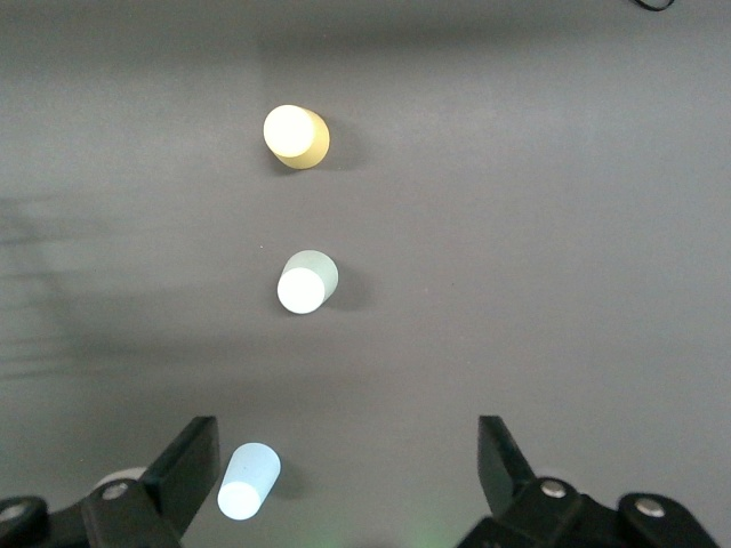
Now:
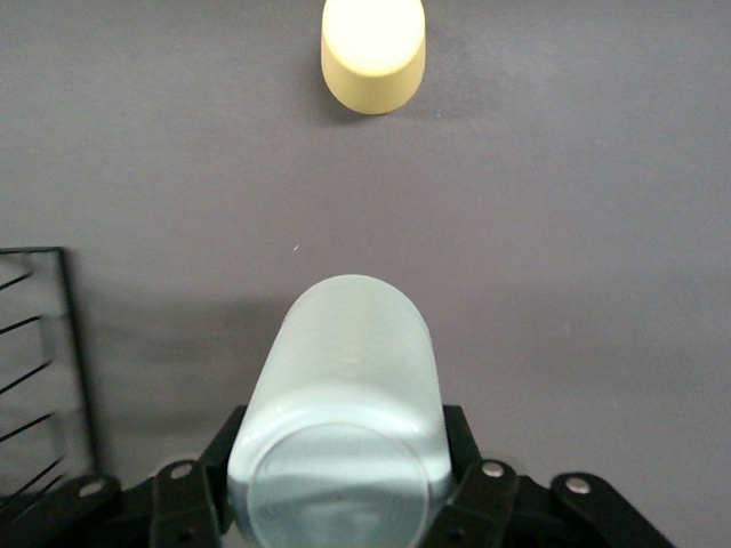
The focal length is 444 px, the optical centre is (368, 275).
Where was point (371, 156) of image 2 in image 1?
[302, 193]
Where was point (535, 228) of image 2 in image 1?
[401, 231]
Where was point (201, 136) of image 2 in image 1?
[204, 184]
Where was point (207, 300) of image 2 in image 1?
[210, 280]
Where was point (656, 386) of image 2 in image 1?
[486, 326]
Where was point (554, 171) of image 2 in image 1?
[409, 198]
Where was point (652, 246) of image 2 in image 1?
[473, 240]
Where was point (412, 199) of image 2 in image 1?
[328, 216]
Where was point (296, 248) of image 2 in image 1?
[261, 247]
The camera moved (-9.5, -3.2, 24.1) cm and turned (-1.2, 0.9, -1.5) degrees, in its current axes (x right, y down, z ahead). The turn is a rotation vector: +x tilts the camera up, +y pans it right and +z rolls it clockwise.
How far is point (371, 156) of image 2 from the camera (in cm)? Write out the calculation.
Same point in image 1: (302, 193)
Lens distortion: small
Corrected for the turn = (302, 193) rotated by (1.2, -0.9, 1.5) degrees = (297, 181)
Disparity in x = 297 - 371 = -74 px
Pixels from centre = 297 - 368 = -71 px
Depth = (focal length · move right - pixels from centre · move ahead) / disparity = (444 · (-9.5) - (-71) · 24.1) / (-74) = (-4218 - (-1711.1)) / (-74) = -2506.9 / (-74) = 33.9 cm
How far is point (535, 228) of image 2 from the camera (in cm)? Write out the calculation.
Same point in image 1: (401, 231)
Lens distortion: small
Corrected for the turn = (401, 231) rotated by (1.2, -0.9, 1.5) degrees = (395, 222)
Disparity in x = 395 - 535 = -140 px
Pixels from centre = 395 - 368 = 27 px
Depth = (focal length · move right - pixels from centre · move ahead) / disparity = (444 · (-9.5) - 27 · 24.1) / (-140) = (-4218 - 650.7) / (-140) = -4868.7 / (-140) = 34.8 cm
